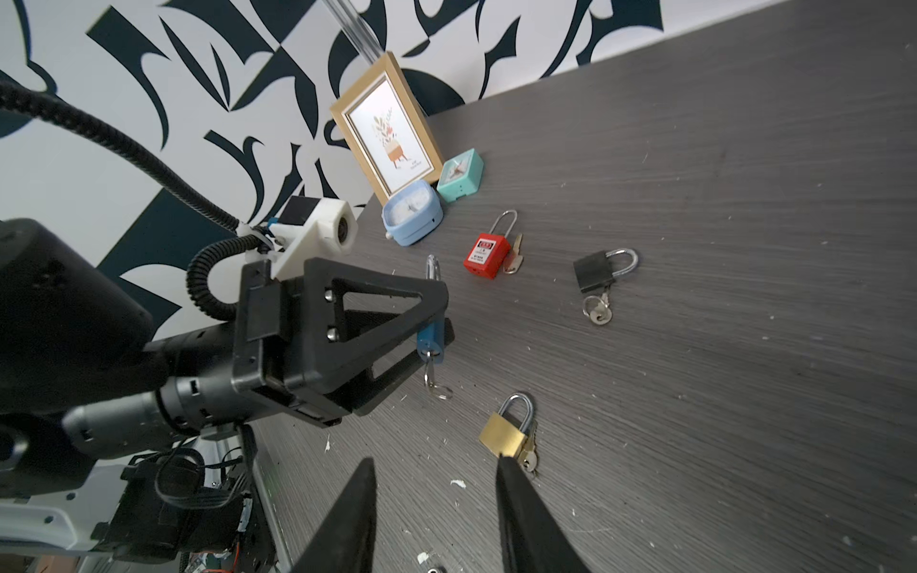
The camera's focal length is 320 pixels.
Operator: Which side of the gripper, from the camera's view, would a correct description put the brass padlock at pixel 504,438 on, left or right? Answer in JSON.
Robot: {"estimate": "right"}
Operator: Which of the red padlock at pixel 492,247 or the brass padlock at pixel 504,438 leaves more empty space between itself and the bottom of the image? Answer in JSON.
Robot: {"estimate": "the red padlock"}
